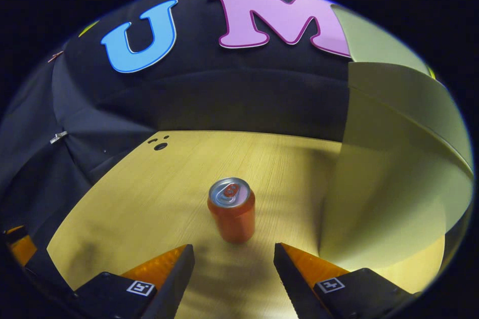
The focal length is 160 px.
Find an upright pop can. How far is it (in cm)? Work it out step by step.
Pixel: (231, 209)
Endpoints: (209, 210), (254, 210)
Apparent size = 254 - 209 = 45 px
Real size ≈ 5.5 cm
Depth = focal length · real size / apparent size = 160 · 5.5 / 45 = 19.6 cm
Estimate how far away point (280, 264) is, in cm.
11.9
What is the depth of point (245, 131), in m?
0.542
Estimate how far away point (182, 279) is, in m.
0.098
